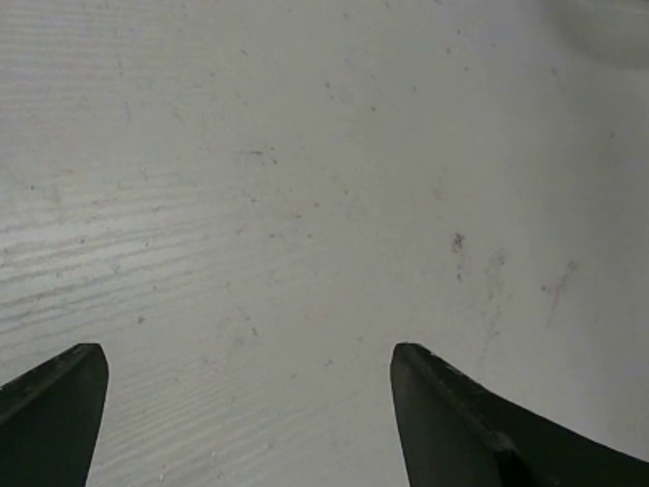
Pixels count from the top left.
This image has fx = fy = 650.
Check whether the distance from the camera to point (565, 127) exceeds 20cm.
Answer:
Yes
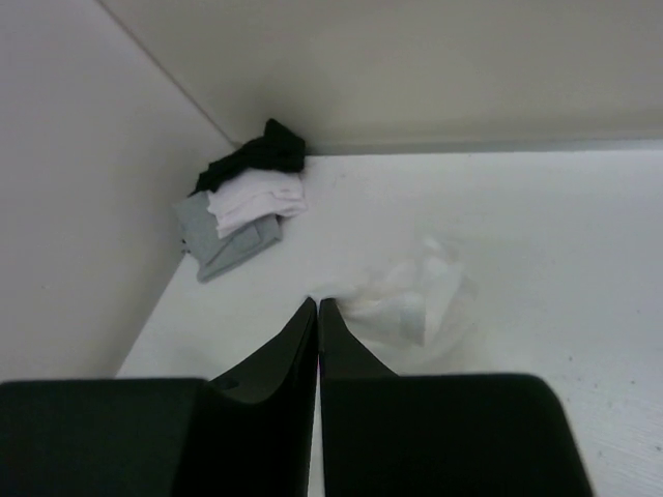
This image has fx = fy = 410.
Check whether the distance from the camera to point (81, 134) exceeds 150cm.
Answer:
No
